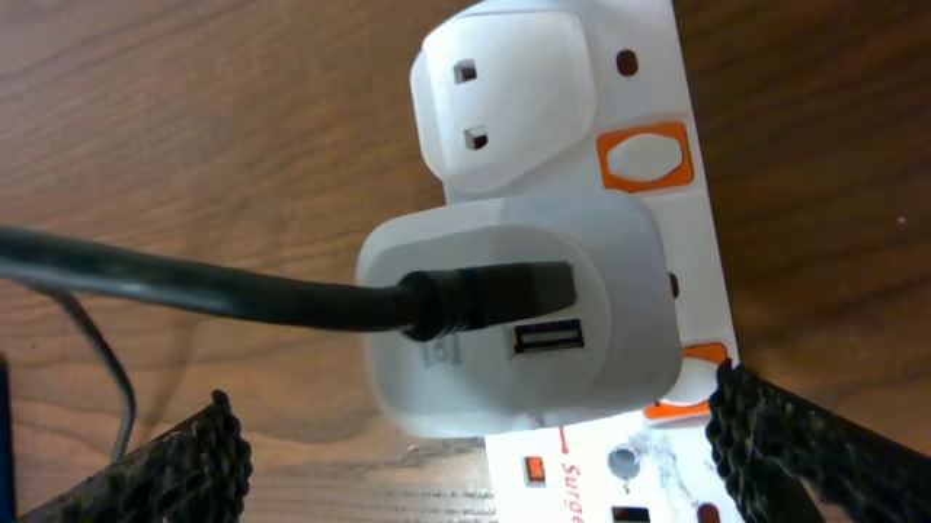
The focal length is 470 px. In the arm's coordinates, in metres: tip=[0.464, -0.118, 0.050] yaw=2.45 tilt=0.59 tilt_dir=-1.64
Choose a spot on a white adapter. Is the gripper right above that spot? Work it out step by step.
White adapter: at (576, 365)
Going straight down, the gripper lands at: (460, 432)
Offset right in the image ≈ 0.023 m
Offset up in the image ≈ 0.016 m
Image right, in the arm's axes = (cos(yaw), sin(yaw)) = (cos(2.45), sin(2.45)) = (-0.770, 0.638)
Image up, in the arm's axes = (-sin(yaw), cos(yaw)) = (-0.638, -0.770)
Move = offset right × image right + offset up × image up = 0.023 × (-0.770, 0.638) + 0.016 × (-0.638, -0.770) = (-0.028, 0.002) m
Target = tip + move = (0.464, -0.118) + (-0.028, 0.002) = (0.436, -0.116) m
Distance to move = √((-0.028)² + 0.002²) = 0.028 m
Lined up (within 0.02 m)? 0.028 ≥ 0.02, so no
